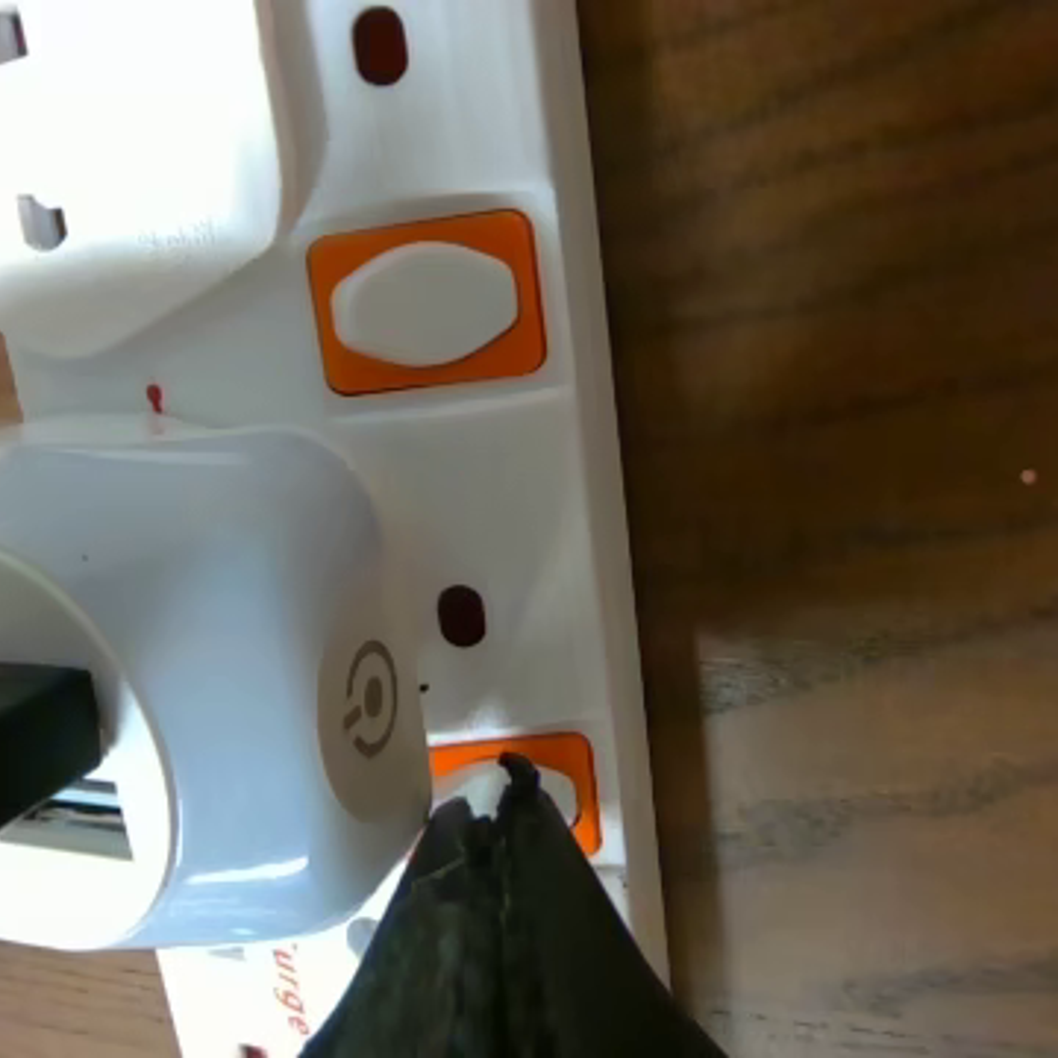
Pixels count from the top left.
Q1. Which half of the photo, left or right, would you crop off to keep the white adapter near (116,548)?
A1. right

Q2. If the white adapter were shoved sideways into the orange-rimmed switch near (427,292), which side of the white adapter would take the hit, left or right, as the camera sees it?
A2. right

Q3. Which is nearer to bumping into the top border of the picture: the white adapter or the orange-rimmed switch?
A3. the orange-rimmed switch

